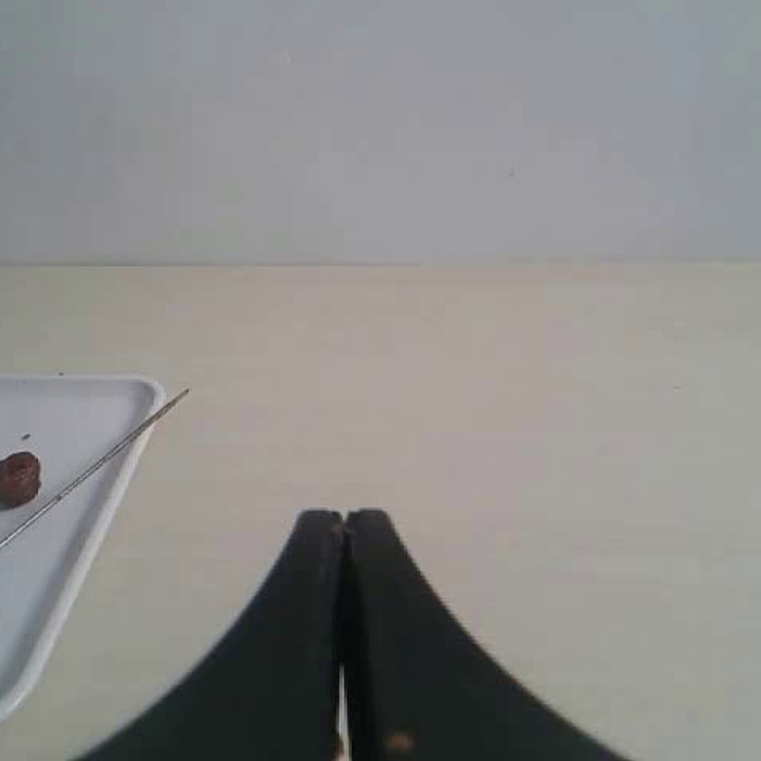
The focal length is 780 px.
Advancing 5 inches: do the gripper fingertips stop short of the tray at pixel 75,555? Answer yes or no.

yes

are my fingertips right of the skewer at pixel 11,535? Answer yes or no.

yes

Would the tray at pixel 75,555 need to travel left to come in line with the gripper, which stays still? Answer yes or no.

no

Looking at this image, if the gripper moves 6 inches forward, will the fingertips stop short of the skewer at pixel 11,535? Answer yes or no.

yes

